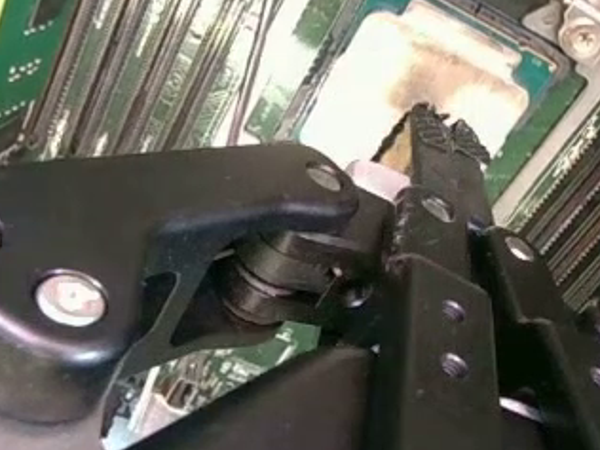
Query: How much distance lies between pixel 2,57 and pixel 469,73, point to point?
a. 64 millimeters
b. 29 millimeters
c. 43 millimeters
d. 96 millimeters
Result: d
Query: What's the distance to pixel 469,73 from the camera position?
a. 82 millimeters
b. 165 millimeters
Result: b
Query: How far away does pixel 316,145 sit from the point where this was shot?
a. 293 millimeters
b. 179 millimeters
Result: b
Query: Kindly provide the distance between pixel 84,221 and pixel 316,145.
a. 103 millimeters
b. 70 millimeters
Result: a
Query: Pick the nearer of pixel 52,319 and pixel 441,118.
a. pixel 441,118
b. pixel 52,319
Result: b
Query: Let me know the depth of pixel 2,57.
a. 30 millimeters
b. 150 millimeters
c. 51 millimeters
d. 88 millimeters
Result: b
